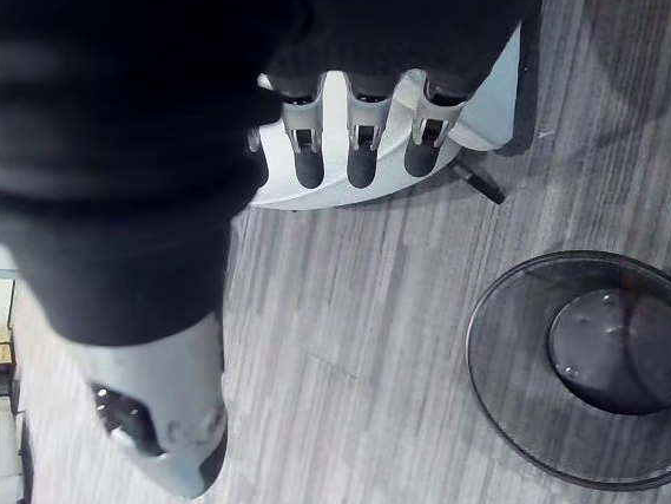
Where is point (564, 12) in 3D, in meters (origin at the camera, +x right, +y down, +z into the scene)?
(0.368, -0.385, 0.594)

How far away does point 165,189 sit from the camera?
49 millimetres

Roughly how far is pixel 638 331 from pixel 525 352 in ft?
0.447

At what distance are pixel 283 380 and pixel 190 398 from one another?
100.4 cm

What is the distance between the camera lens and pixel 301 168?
0.161 metres

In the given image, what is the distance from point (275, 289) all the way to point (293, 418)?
1.210 feet

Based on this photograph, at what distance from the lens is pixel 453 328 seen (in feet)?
2.162

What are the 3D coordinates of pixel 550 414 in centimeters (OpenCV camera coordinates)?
(31.0, 23.6, 51.7)

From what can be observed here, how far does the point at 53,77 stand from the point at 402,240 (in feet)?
2.465

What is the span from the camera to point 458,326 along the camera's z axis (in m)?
0.654

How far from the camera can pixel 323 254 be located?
3.111ft

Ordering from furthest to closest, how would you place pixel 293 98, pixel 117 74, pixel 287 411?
pixel 287 411
pixel 293 98
pixel 117 74

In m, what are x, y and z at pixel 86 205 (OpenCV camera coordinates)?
(-0.032, -0.006, 0.045)

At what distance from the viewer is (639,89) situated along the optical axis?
50.9 centimetres

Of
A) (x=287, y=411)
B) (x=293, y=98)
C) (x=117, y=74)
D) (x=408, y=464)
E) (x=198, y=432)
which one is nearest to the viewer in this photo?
(x=117, y=74)

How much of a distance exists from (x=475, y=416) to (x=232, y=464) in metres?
0.878

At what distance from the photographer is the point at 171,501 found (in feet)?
4.618

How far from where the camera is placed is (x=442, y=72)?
8.1 centimetres

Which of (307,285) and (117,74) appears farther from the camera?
(307,285)

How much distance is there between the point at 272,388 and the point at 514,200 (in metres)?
0.806

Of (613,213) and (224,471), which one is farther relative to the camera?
(224,471)

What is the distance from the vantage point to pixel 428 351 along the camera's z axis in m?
0.689
